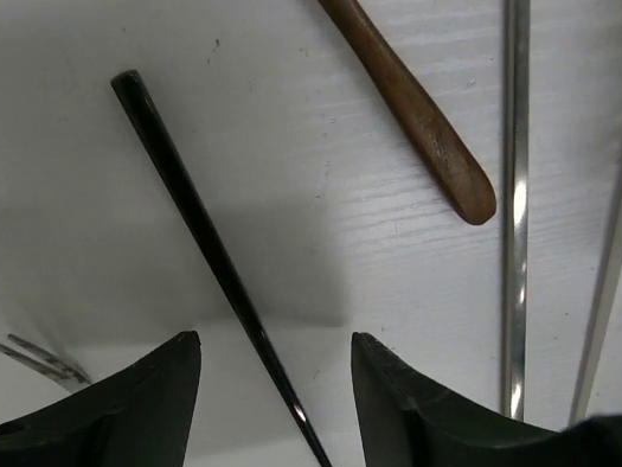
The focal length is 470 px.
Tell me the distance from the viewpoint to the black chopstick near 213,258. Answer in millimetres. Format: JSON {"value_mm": 138}
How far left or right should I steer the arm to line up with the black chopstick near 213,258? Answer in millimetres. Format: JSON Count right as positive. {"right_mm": -17}
